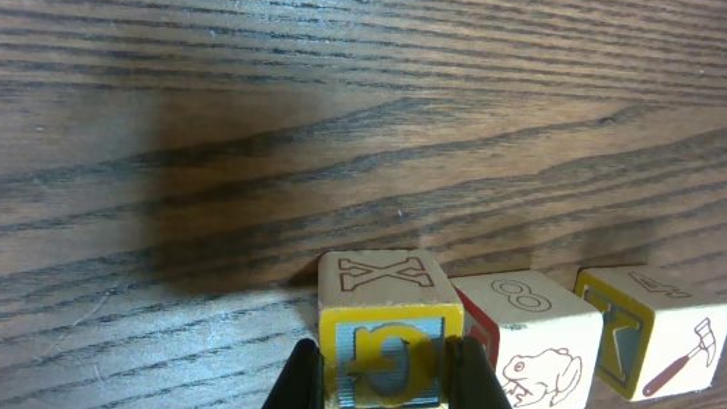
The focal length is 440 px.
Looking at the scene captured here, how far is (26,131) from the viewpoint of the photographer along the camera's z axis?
9.2cm

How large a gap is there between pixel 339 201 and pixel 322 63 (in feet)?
0.111

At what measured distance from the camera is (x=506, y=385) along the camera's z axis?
0.104 metres

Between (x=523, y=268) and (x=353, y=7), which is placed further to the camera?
(x=523, y=268)

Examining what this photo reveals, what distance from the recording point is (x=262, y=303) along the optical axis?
115 millimetres

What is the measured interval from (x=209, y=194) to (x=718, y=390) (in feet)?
0.714

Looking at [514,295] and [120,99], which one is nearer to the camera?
[120,99]

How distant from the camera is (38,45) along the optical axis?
3.48 inches

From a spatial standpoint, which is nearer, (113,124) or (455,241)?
(113,124)

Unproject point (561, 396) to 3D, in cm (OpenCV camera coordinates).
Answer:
(5.1, 4.9, 11.1)

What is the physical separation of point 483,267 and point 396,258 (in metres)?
0.034

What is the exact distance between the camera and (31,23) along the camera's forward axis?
3.43 inches

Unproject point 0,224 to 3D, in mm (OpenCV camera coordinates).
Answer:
(-76, 4, 95)

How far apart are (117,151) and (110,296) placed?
0.034 metres

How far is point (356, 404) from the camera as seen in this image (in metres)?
0.068

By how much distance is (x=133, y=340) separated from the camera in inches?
4.28

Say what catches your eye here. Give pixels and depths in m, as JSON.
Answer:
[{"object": "hammer block", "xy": [663, 351], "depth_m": 0.118}, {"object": "frog block", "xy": [530, 351], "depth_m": 0.104}]

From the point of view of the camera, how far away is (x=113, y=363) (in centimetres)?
10.9
